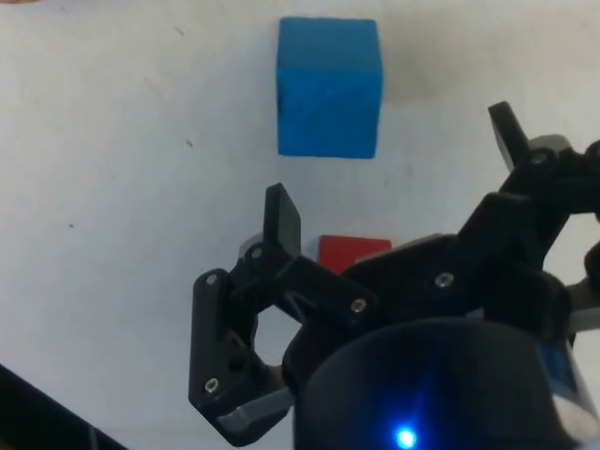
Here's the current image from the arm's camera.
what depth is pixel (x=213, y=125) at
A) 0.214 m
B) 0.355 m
B)
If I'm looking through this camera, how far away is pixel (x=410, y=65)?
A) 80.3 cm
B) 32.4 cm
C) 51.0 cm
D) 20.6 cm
B)
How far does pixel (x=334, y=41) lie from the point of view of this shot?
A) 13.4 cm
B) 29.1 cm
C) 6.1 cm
B)
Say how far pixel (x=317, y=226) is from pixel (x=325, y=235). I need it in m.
0.010 m.
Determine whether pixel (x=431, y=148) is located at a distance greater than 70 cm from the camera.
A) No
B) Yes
A)
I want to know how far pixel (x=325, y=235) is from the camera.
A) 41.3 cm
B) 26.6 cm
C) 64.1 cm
A)
